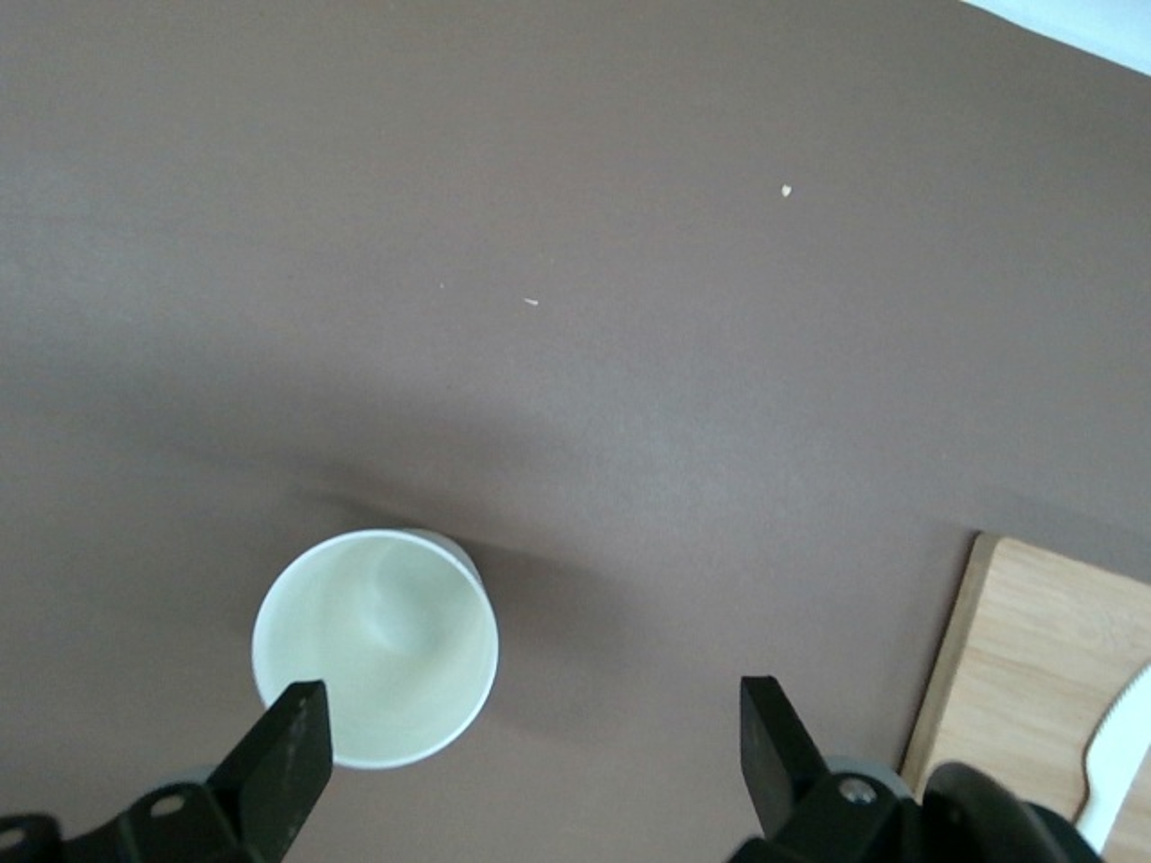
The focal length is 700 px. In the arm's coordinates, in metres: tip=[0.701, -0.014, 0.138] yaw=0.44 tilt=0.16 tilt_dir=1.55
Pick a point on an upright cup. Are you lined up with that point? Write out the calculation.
Upright cup: at (376, 648)
Where the gripper would land: (530, 579)
Gap right in the picture ≈ -0.064 m
Gap up in the picture ≈ -0.026 m
Picture right, in the arm's axes = (cos(yaw), sin(yaw)) = (cos(0.44), sin(0.44)) = (0.905, 0.426)
Picture up, in the arm's axes = (-sin(yaw), cos(yaw)) = (-0.426, 0.905)
Move = gap right * picture right + gap up * picture up = -0.064 * (0.905, 0.426) + (-0.026) * (-0.426, 0.905) = (-0.047, -0.051) m
Target = tip + move = (0.701, -0.014) + (-0.047, -0.051) = (0.654, -0.065) m
Length of the move = sqrt((-0.047)^2 + (-0.051)^2) = 0.069 m
Lined up (within 0.02 m)? 0.069 >= 0.02, so no
